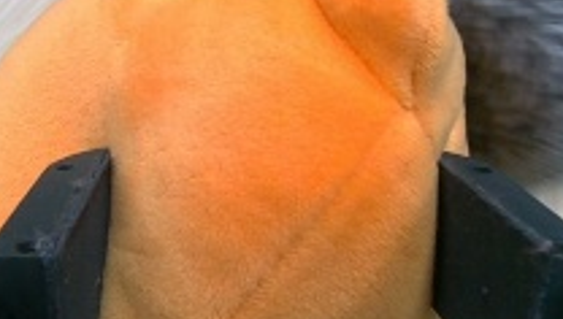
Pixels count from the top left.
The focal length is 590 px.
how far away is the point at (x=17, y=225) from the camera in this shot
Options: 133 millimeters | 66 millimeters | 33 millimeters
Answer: 66 millimeters
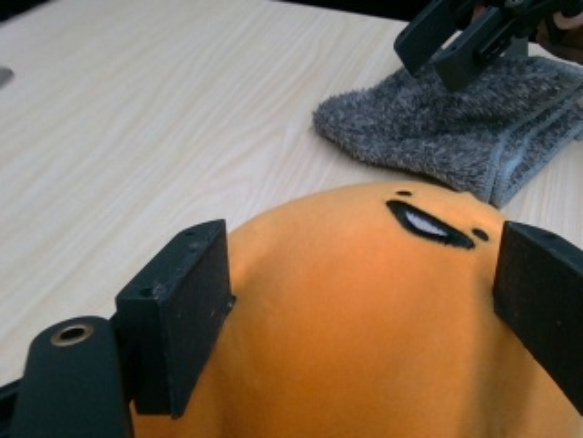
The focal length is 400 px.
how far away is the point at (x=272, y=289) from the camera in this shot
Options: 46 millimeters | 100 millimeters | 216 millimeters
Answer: 100 millimeters
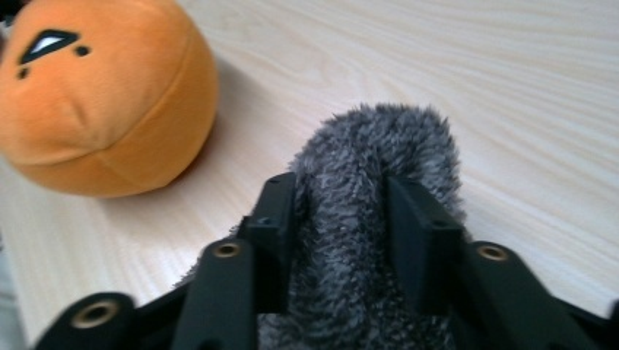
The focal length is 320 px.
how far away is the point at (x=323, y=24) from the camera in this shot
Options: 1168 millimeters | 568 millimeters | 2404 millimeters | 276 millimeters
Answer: 276 millimeters
